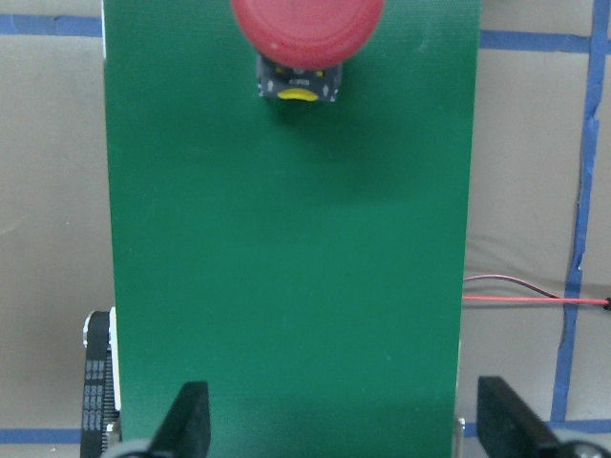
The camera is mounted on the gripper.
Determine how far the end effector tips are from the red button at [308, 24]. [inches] 4.7 inches away.
